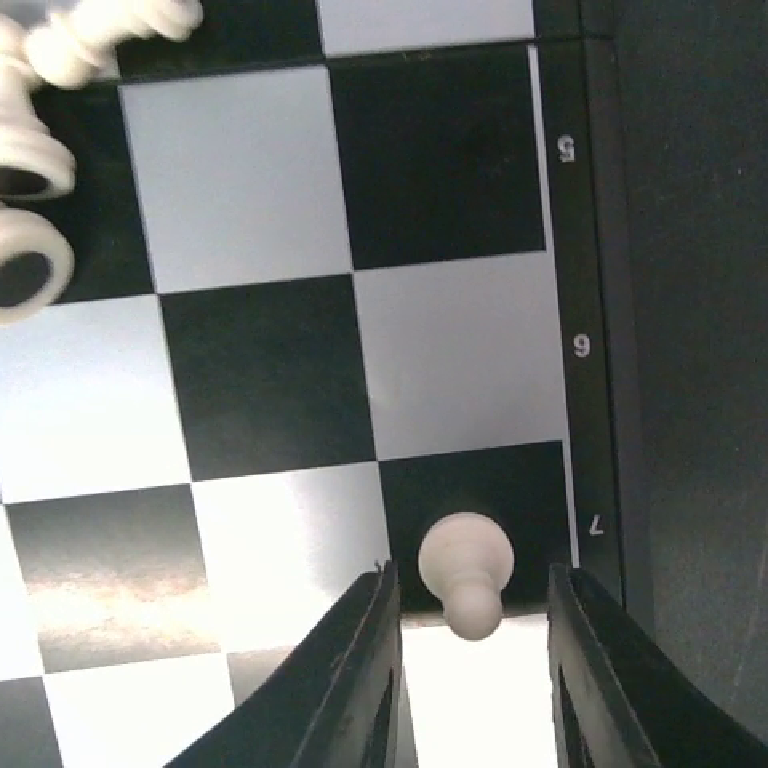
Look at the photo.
Tell me how to nudge the arm so it's aiming right at the black-and-white checkered chessboard seen at (306, 351).
A) left: 0.03 metres, up: 0.03 metres B) left: 0.03 metres, down: 0.03 metres C) right: 0.03 metres, down: 0.03 metres D) right: 0.03 metres, up: 0.03 metres
-> A
